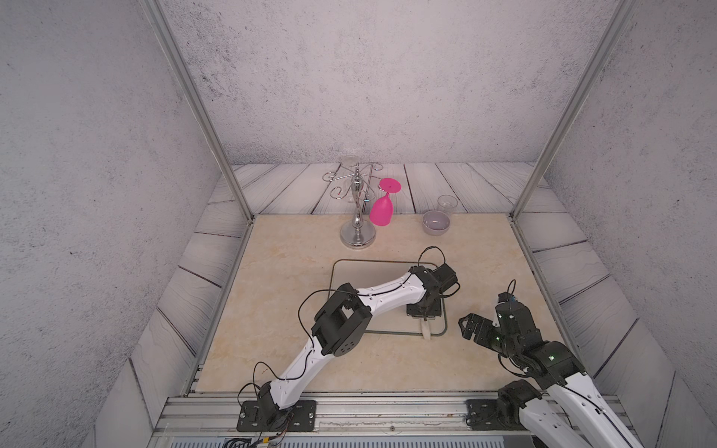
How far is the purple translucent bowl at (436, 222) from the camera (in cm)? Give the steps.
Physical size ~ 11.4 cm
Edges: (421, 222), (450, 222)
Apparent size = 450 - 421 = 29 px
Focal length ~ 280 px
Distance = focal length * physical size / apparent size = 280 * 11.4 / 29 = 110.1 cm
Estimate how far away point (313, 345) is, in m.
0.593
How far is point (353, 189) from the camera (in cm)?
96.7
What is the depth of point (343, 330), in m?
0.555
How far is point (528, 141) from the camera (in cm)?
101.0
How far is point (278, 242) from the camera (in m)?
1.141
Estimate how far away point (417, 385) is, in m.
0.801
